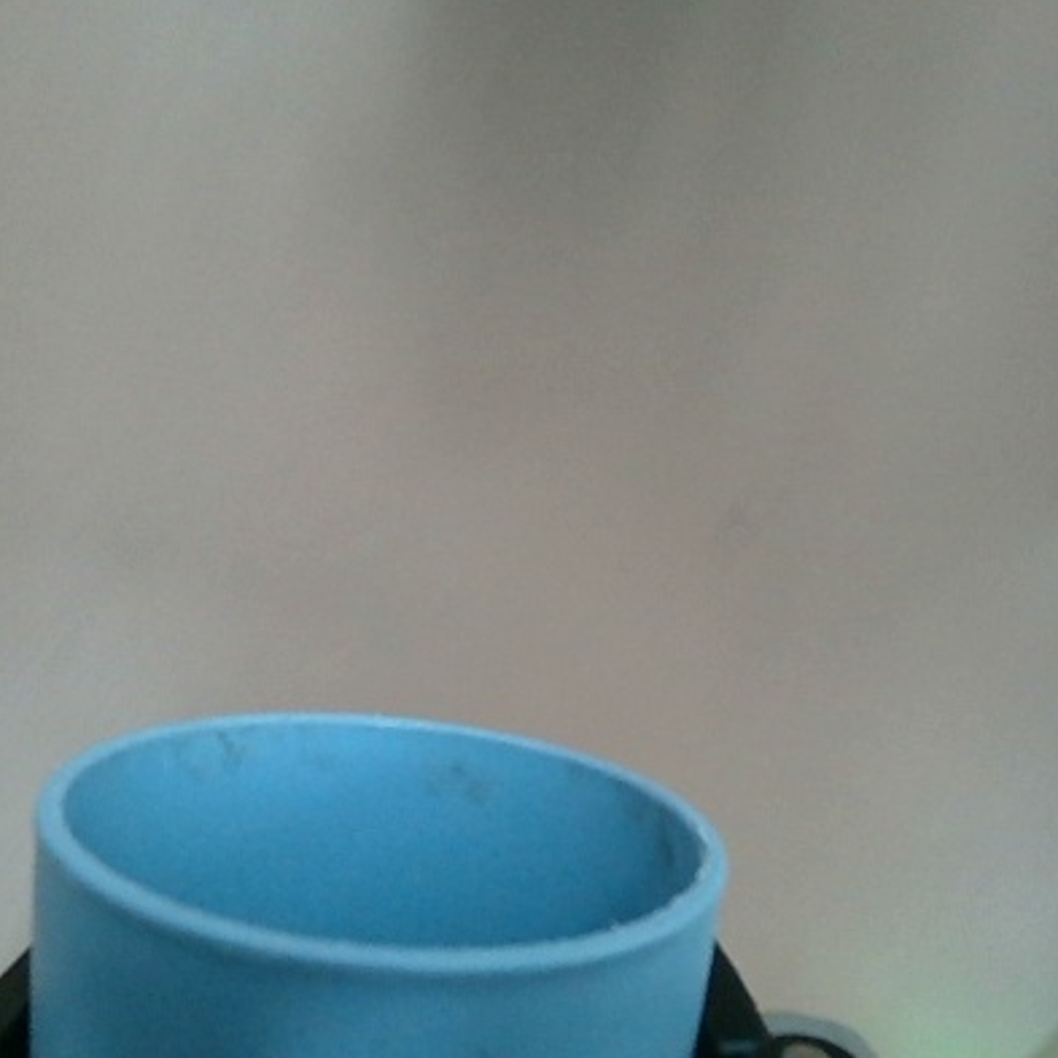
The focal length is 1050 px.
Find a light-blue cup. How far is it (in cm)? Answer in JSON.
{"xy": [364, 962], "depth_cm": 8.8}
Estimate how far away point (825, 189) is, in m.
0.458
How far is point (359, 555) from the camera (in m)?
0.461
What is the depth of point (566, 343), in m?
0.454
